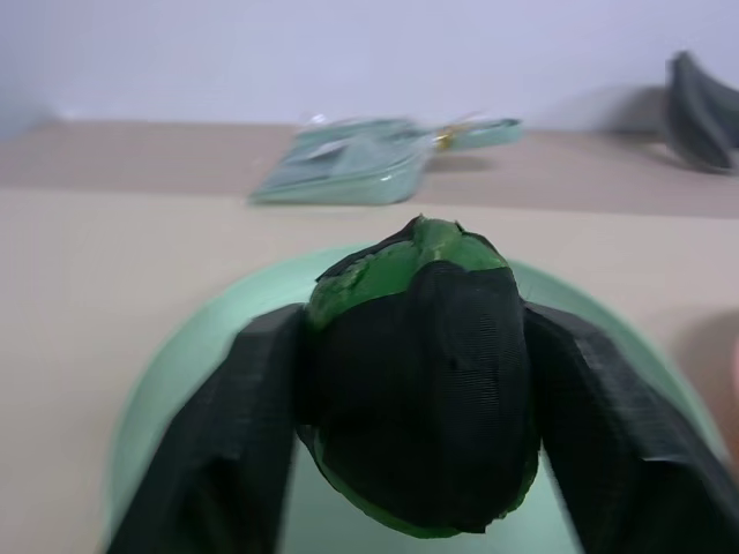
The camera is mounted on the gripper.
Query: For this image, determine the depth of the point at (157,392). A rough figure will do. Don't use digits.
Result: Seventeen centimetres.
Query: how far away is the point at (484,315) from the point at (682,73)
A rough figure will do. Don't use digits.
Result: Forty-three centimetres.
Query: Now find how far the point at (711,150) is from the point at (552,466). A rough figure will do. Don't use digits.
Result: Forty-one centimetres.
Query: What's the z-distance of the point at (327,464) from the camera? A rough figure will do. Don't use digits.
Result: Nine centimetres.
